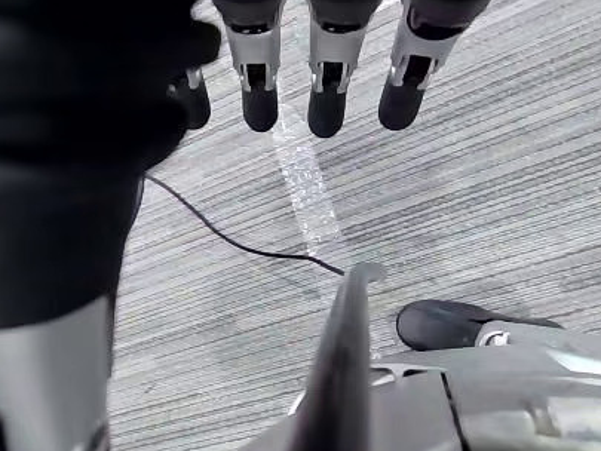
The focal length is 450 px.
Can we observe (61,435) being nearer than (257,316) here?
Yes

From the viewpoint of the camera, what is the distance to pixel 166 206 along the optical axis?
704 mm

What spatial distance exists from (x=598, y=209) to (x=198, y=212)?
516mm

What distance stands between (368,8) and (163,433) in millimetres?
693

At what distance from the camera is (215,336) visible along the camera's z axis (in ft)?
2.157

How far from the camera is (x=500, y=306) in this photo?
569 millimetres

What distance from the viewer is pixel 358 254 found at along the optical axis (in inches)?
24.31

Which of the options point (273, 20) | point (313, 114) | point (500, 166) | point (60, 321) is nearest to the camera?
point (60, 321)

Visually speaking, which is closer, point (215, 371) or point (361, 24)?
point (361, 24)

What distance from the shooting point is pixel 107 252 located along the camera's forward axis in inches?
2.42

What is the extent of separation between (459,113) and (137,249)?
0.517m

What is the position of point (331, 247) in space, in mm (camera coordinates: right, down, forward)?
(41, 29, 628)

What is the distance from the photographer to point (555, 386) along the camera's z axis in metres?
0.169

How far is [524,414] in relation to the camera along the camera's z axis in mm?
152

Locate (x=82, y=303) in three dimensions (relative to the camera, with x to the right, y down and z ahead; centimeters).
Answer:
(-3.1, 1.1, 6.2)

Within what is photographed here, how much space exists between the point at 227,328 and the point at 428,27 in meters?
0.584

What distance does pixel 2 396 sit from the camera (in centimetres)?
6.0

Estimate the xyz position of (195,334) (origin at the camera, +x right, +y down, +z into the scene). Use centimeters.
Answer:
(-15.8, 16.3, 66.7)

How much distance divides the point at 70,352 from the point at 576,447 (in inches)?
5.75

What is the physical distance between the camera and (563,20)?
0.587 m

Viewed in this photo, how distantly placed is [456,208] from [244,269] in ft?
0.978

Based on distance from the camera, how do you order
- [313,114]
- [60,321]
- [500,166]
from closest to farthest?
[60,321] → [313,114] → [500,166]

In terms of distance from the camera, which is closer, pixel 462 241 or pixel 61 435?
pixel 61 435
